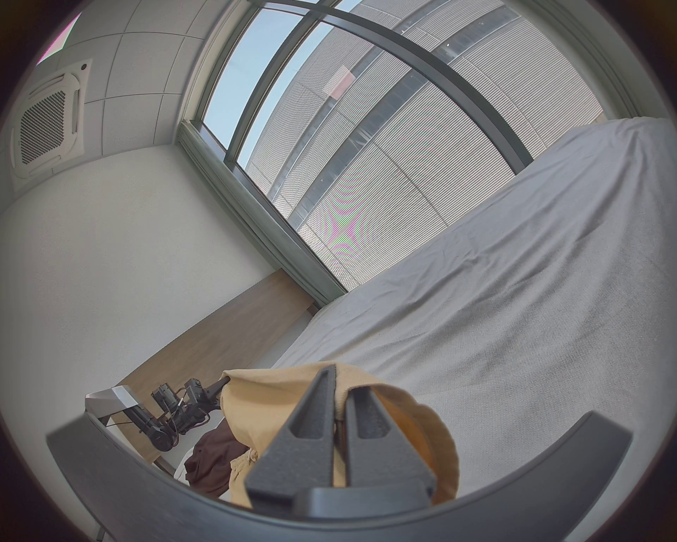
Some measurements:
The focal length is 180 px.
From the camera's point of view, which is nearer: the point at (x=242, y=230) or the point at (x=377, y=270)?
=> point at (x=377, y=270)
If I'm looking through this camera, how far away is the point at (x=211, y=145), in m?
=> 1.38
Not the pixel distance, the real one: how far is the point at (x=288, y=257) from the point at (x=211, y=145), in m?
=> 1.47
Could you check if the point at (x=288, y=257) is closer to the camera than 0.9 meters?
=> no
